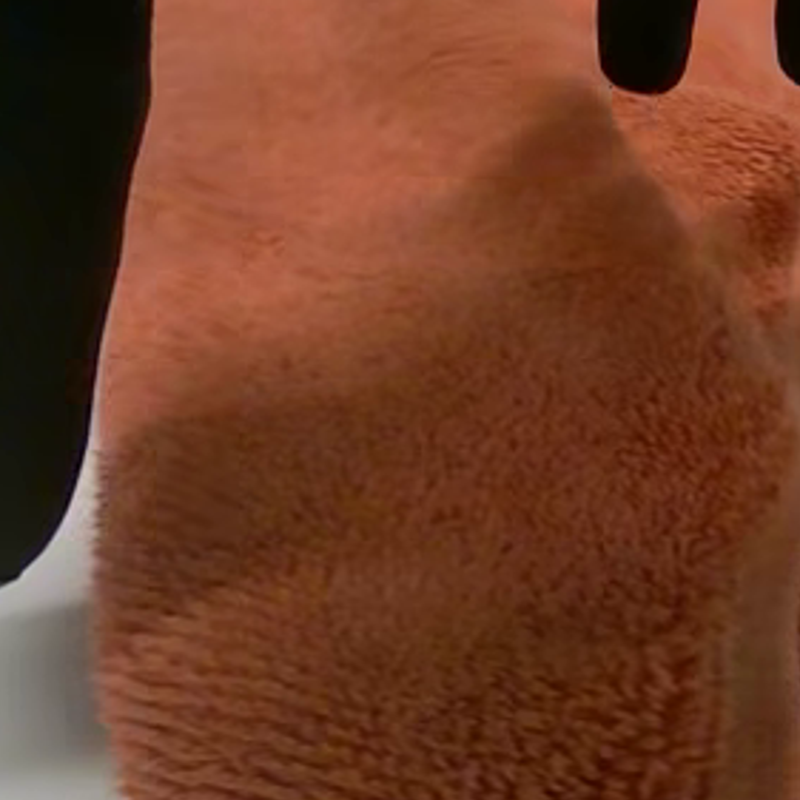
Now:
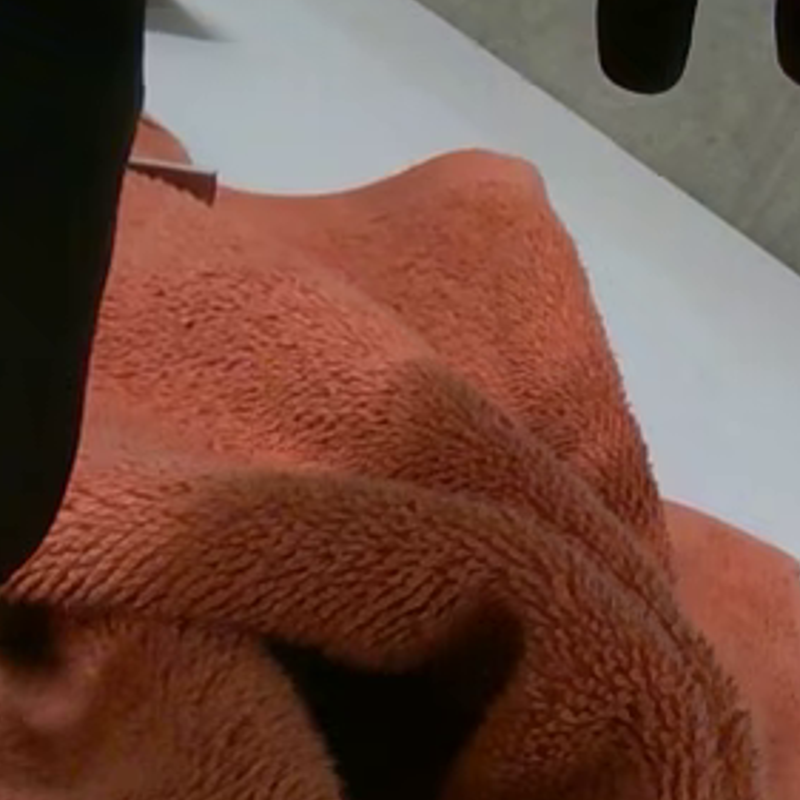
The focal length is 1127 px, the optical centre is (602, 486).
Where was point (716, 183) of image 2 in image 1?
out of view
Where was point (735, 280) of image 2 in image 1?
out of view
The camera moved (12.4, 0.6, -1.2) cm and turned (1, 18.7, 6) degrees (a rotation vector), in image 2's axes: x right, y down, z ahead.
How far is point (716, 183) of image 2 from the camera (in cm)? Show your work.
Match in image 1: out of view, so can't triangulate
Depth by eye ≈ 73.2 cm
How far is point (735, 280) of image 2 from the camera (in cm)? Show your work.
Match in image 1: out of view, so can't triangulate
Depth by eye ≈ 62.8 cm
